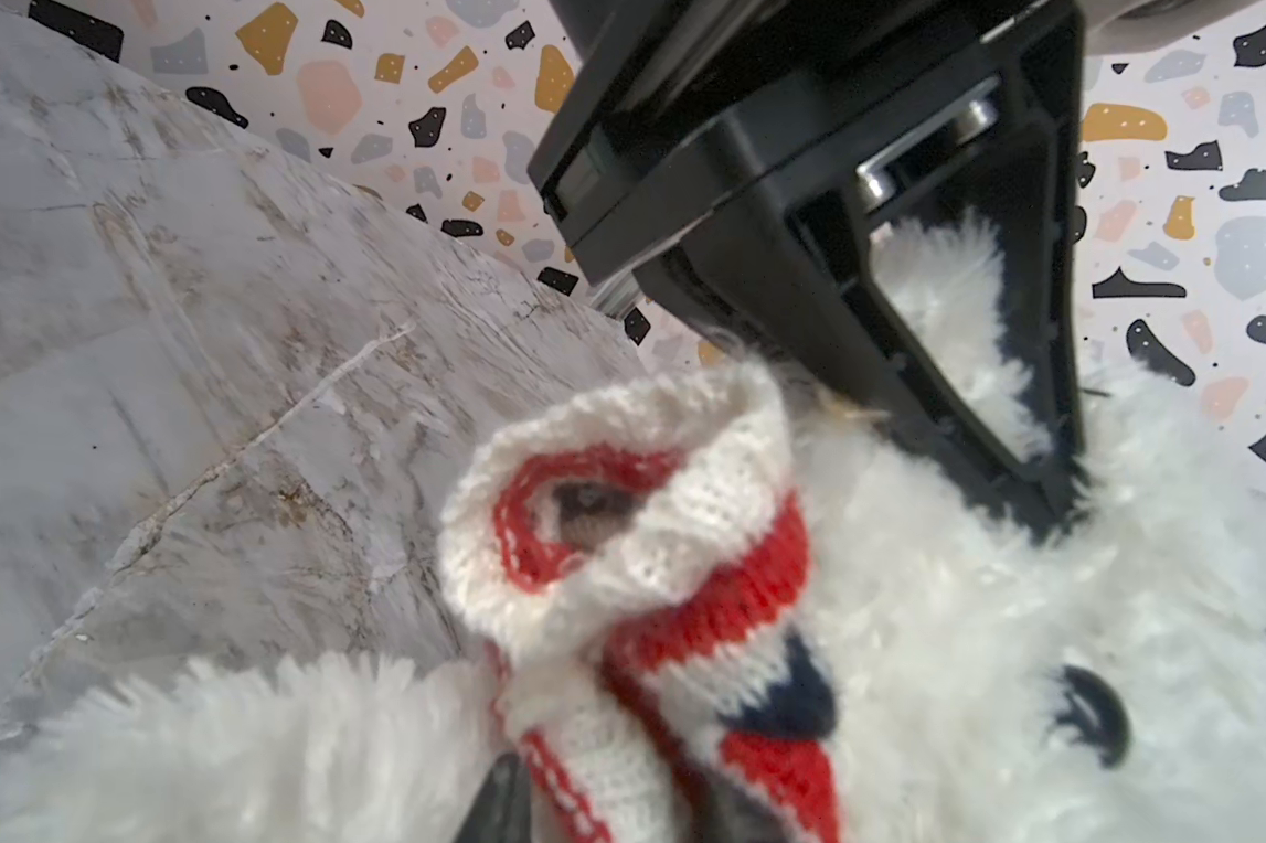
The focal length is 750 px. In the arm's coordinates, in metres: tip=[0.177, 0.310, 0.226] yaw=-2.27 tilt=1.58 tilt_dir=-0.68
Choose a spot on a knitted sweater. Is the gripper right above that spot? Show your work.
Knitted sweater: at (679, 580)
Spot straight below the gripper: (611, 786)
Offset right in the image ~ -0.016 m, ignoring height (the point only appears right of the landing spot because of the viewpoint)
Offset up in the image ~ -0.001 m
Image right, in the arm's axes = (cos(yaw), sin(yaw)) = (cos(-2.27), sin(-2.27)) = (-0.644, -0.765)
Image up, in the arm's axes = (-sin(yaw), cos(yaw)) = (0.765, -0.644)
Move = offset right * image right + offset up * image up = -0.016 * (-0.644, -0.765) + (-0.001) * (0.765, -0.644) = (0.010, 0.013) m
New position = tip + move = (0.177, 0.310) + (0.010, 0.013) = (0.187, 0.323) m
Distance to move = sqrt(0.010**2 + 0.013**2) = 0.016 m
Lined up (within 0.02 m)? 0.016 < 0.02, so yes
